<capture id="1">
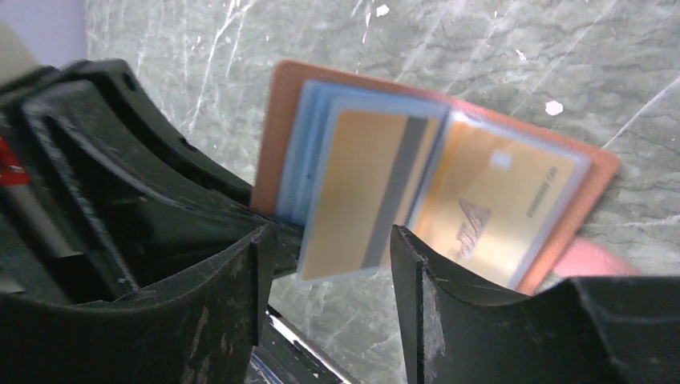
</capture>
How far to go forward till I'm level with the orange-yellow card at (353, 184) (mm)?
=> About 23mm.
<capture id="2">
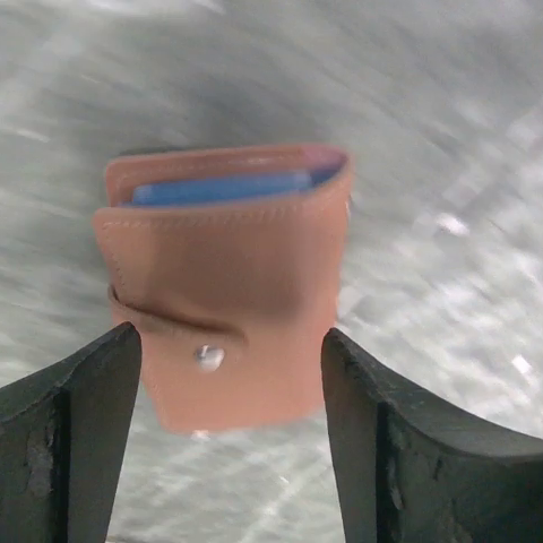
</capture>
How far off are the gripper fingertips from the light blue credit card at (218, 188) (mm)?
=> It's 43mm.
